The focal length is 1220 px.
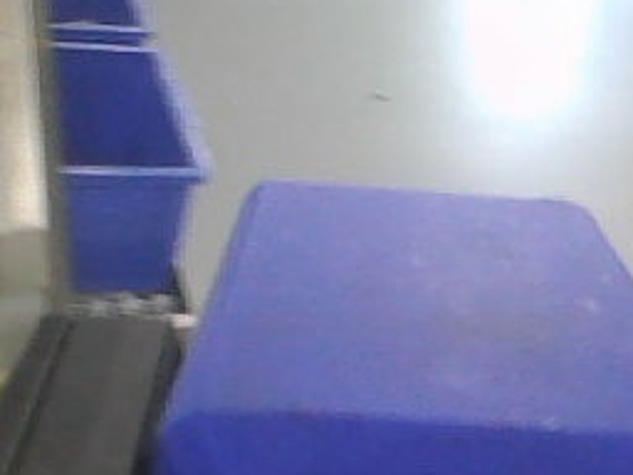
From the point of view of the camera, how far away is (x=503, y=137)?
237.3cm

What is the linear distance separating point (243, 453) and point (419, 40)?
2.672 m

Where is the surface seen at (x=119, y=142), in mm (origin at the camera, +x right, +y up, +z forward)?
(-258, 127, 1646)

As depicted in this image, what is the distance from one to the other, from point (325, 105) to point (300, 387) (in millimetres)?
2445

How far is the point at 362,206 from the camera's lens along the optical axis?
0.115 m

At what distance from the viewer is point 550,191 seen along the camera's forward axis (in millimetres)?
2240

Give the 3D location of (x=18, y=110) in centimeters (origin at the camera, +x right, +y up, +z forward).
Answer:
(-16.5, 7.2, 69.5)

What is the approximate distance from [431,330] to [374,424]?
0.013 metres

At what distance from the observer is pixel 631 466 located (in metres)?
0.083

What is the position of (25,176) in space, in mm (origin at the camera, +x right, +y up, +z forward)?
(-147, 32, 642)

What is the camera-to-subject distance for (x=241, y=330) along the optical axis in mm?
94

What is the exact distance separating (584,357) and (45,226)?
1.800 feet

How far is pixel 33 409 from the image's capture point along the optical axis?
99mm

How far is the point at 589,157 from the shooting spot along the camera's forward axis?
2.323 meters

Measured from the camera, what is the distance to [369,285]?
0.330ft

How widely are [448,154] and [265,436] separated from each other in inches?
89.40

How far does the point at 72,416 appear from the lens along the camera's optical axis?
0.321 ft

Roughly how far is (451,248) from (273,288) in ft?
0.056
